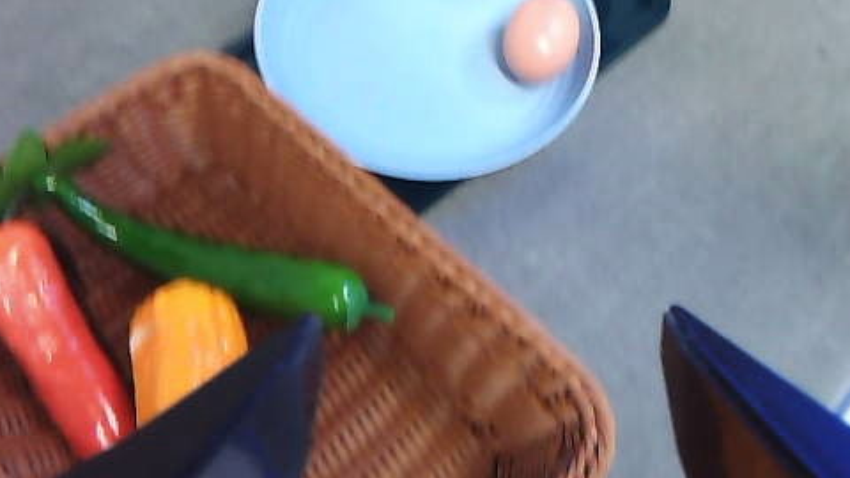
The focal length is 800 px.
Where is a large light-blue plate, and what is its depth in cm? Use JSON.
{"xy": [388, 4], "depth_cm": 52.4}
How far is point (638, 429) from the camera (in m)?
0.39
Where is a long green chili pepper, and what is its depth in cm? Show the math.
Pixel: (278, 284)
Opposite edges: (66, 213), (392, 316)
Span in the image = √((392 - 66)² + (316 - 213)²) = 342 px
Actual span ≈ 16.0 cm
Distance from the camera = focal length · actual span / span in the image = 800 · 16.0 / 342 = 37.4 cm
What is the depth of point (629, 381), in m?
0.41
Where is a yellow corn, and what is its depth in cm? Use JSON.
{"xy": [188, 333], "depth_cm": 34.3}
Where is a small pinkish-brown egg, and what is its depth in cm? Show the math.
Pixel: (542, 32)
Opposite edges: (503, 37), (578, 37)
Span in the image = 578 - 503 = 75 px
Actual span ≈ 4.5 cm
Distance from the camera = focal length · actual span / span in the image = 800 · 4.5 / 75 = 48.0 cm
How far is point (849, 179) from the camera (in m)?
0.48
